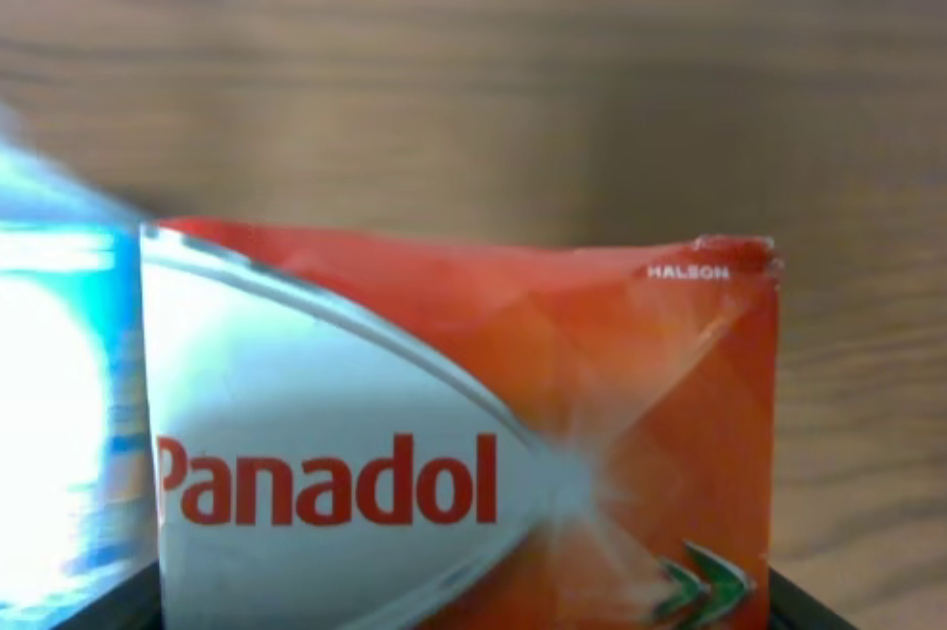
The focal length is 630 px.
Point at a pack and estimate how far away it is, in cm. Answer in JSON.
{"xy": [463, 435], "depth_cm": 6.3}
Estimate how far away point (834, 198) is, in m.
0.227
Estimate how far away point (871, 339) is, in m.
0.222
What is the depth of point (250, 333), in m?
0.063
